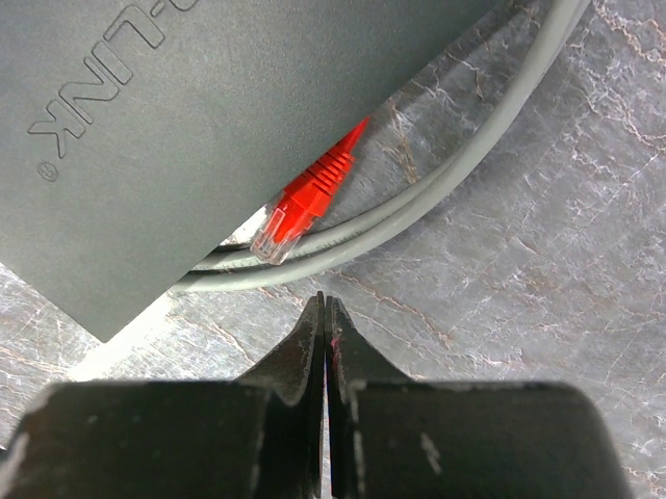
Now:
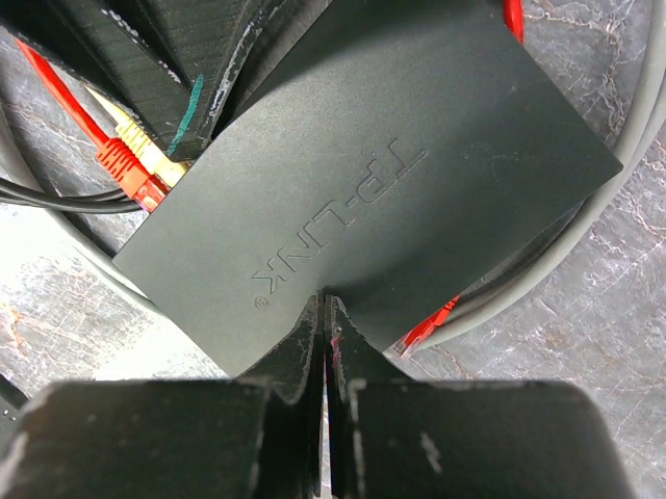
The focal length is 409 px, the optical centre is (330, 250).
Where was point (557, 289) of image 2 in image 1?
[536, 224]
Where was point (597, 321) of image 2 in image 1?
[584, 257]
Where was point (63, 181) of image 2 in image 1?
out of view
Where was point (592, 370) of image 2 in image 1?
[579, 313]
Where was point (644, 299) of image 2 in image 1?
[637, 226]
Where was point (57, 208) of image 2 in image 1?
out of view
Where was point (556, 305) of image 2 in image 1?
[536, 242]
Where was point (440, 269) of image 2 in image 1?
moved
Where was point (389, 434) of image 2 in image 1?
on the gripper
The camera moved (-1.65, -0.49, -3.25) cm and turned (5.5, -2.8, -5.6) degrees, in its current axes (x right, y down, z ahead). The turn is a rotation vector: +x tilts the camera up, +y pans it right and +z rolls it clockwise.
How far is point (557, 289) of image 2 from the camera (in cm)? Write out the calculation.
Match in image 1: (536, 224)
Lens distortion: small
With the camera's turn undone = (536, 224) rotated by (-5.5, 2.8, 5.6) degrees = (562, 285)
Shift in x = 562 − 557 = 5 px, too small to triangulate
Depth by eye ≈ 17.7 cm
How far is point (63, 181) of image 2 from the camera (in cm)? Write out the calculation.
Match in image 1: out of view, so can't triangulate
Depth by eye ≈ 18.1 cm
